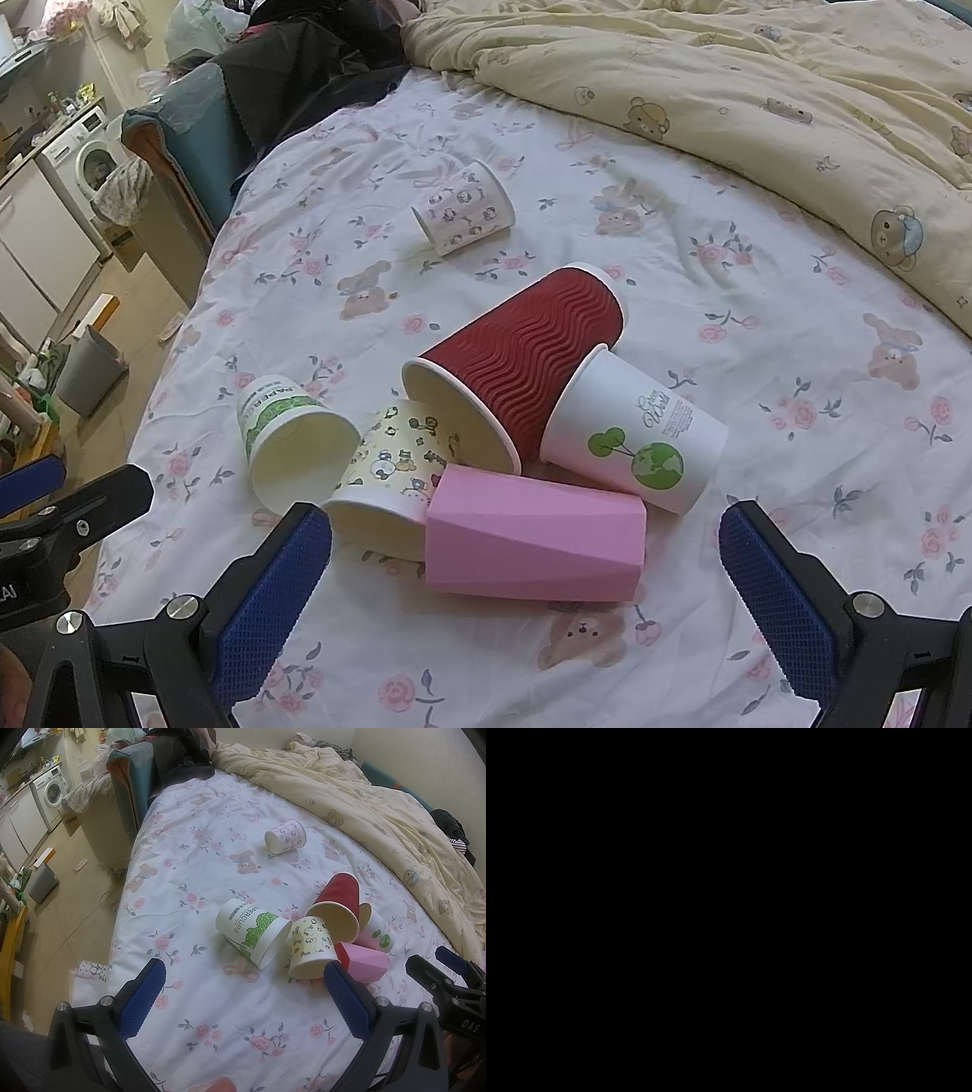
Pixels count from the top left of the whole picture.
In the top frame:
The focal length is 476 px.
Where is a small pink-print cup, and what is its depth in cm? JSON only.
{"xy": [464, 208], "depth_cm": 37.4}
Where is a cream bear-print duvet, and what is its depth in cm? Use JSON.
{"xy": [853, 91], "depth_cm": 39.9}
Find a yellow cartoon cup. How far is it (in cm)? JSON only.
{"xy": [390, 469], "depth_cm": 22.0}
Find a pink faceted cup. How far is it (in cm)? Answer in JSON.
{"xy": [536, 537], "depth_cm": 19.4}
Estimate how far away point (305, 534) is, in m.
0.097
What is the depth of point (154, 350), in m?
1.185
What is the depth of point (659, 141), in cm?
45.5
